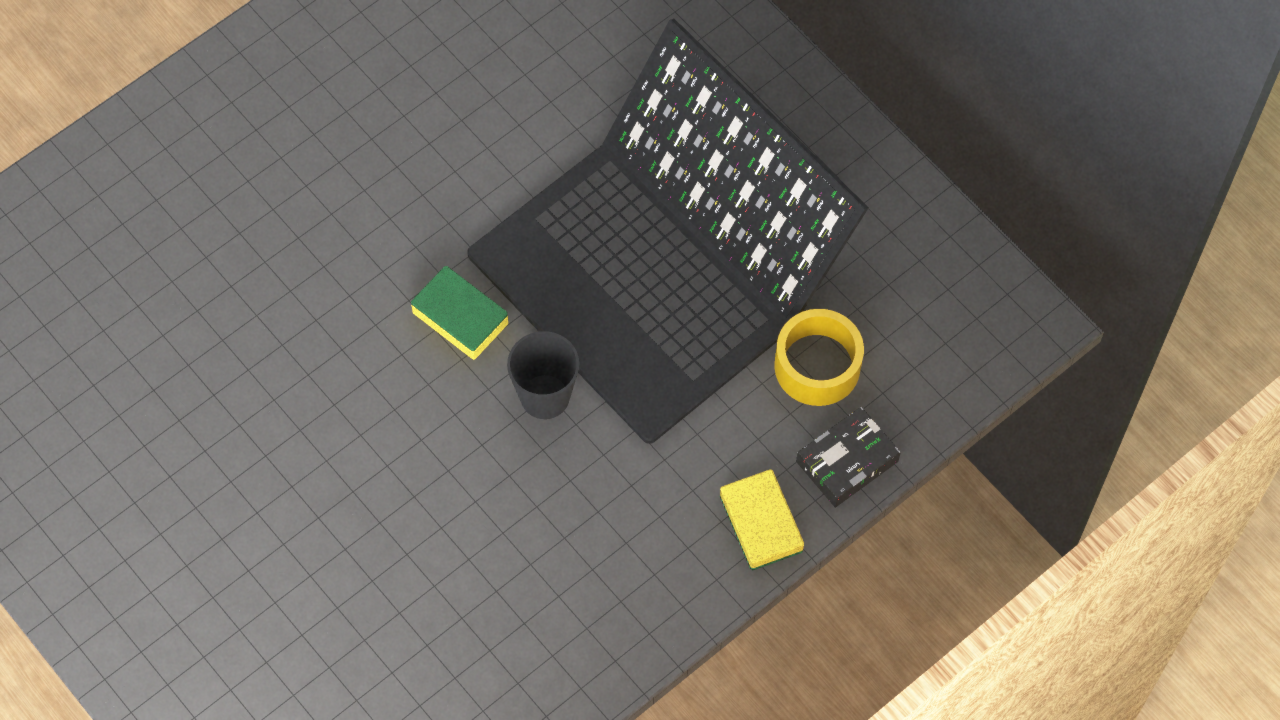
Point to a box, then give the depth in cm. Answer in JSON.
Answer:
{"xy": [848, 456], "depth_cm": 301.4}

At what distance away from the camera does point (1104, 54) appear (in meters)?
2.962

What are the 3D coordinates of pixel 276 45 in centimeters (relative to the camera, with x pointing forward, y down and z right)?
(325.0, -36.2, -41.8)

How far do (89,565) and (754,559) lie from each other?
0.702m

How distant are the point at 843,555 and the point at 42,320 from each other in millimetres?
1307

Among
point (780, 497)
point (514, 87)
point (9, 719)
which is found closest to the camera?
point (780, 497)

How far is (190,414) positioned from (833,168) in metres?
0.768

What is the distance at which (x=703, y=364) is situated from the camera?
3074mm

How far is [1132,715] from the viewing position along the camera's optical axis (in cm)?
375.6

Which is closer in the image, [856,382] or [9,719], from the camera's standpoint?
[856,382]

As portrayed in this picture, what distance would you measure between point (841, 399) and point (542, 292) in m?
0.349

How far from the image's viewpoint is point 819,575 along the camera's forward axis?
3.942 metres

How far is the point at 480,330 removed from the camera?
3073 mm

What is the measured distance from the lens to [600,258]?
123.08 inches

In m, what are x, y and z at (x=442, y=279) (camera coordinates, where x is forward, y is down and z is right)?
(3.097, -0.088, -0.216)

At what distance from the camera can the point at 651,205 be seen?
3154 millimetres

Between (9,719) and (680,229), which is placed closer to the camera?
(680,229)

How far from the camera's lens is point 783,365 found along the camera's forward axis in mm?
3036
